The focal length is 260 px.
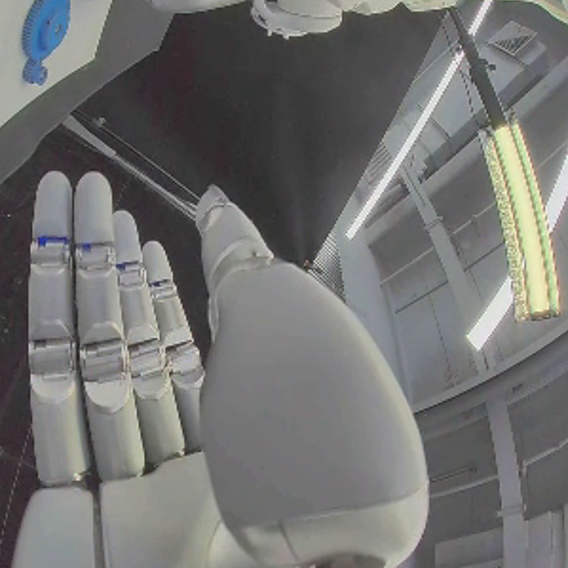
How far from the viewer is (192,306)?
0.864 metres

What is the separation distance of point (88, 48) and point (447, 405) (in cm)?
231.8

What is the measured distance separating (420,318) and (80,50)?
282.4 cm

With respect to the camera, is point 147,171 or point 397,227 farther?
point 397,227

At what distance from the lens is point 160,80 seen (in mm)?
857

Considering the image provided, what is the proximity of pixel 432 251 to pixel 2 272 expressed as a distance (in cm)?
327.7

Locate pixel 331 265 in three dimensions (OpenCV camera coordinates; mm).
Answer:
(380, -121, 2045)

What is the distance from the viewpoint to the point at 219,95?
0.975m

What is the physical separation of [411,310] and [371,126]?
174.5 cm

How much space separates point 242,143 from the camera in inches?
43.25

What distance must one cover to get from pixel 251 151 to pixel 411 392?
85.33 inches

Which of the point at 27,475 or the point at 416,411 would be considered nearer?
the point at 27,475

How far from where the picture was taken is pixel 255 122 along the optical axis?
1.078 m

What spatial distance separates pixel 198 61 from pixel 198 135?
263 millimetres

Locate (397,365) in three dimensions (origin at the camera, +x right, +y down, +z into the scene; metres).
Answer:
(1.138, 0.622, 2.382)

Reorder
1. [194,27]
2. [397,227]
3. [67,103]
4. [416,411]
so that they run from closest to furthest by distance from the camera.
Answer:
[67,103] → [194,27] → [416,411] → [397,227]

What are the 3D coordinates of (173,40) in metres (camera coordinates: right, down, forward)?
(-0.406, -0.809, 0.804)

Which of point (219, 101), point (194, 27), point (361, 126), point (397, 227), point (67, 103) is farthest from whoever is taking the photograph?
point (397, 227)

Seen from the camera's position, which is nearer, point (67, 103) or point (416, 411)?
point (67, 103)

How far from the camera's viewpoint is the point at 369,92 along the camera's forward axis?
118.5cm

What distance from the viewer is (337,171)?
52.35 inches

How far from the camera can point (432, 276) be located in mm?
2521

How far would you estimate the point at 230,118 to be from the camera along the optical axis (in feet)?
3.394
